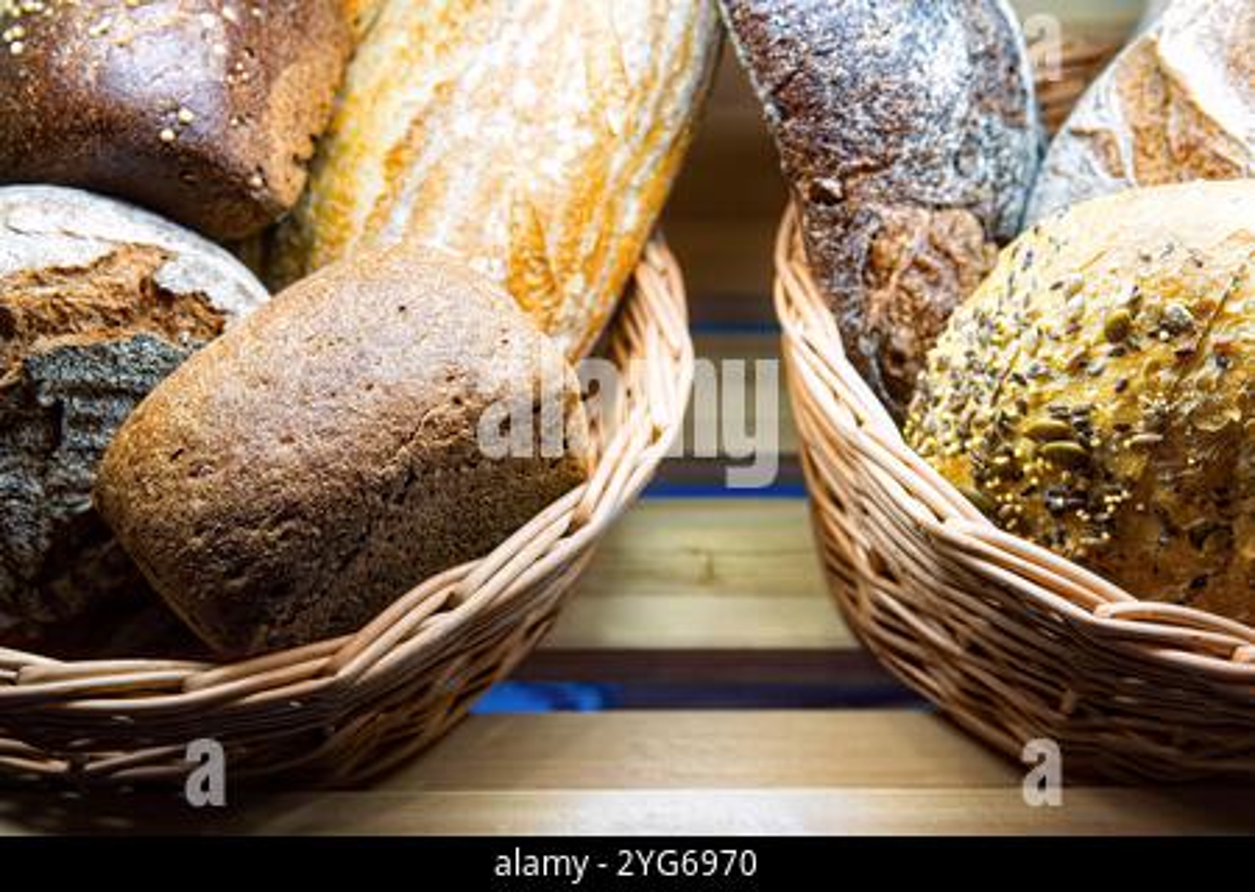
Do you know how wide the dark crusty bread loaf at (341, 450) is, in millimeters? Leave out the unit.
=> 116
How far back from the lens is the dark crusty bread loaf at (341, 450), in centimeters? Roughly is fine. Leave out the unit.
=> 71
